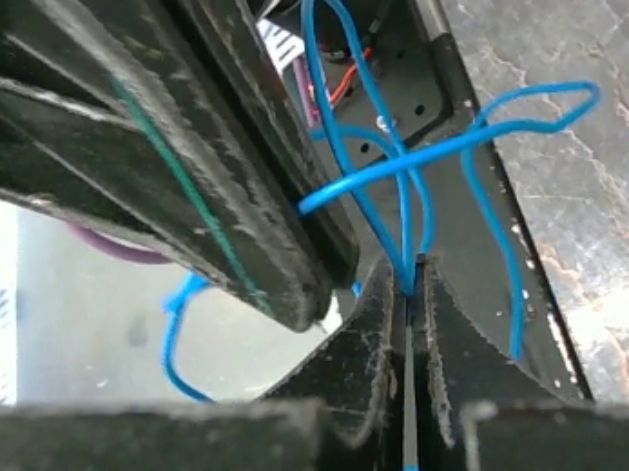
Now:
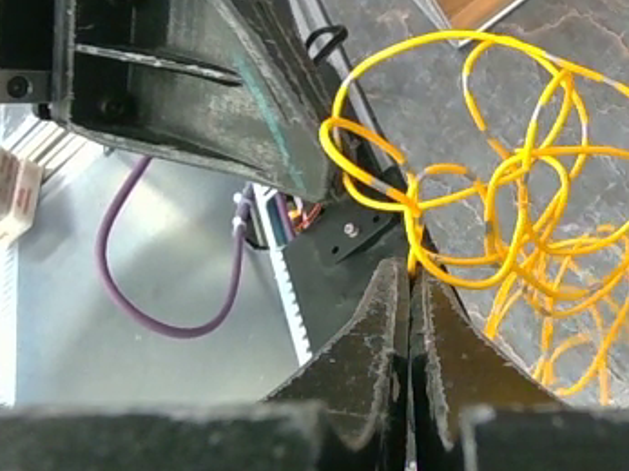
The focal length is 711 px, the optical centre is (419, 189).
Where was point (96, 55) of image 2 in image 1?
moved
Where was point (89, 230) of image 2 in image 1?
hidden
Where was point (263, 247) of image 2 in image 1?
hidden
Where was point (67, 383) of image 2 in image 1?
[64, 267]
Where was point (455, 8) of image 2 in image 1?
out of view
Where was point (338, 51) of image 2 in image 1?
out of view
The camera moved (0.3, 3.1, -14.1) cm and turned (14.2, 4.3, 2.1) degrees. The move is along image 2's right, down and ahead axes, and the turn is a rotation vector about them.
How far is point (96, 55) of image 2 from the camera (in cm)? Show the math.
In image 1: it moved, so can't triangulate
Depth by eye ≈ 18.4 cm
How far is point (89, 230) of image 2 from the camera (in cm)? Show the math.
In image 1: hidden, so can't triangulate
Depth by eye ≈ 75.4 cm
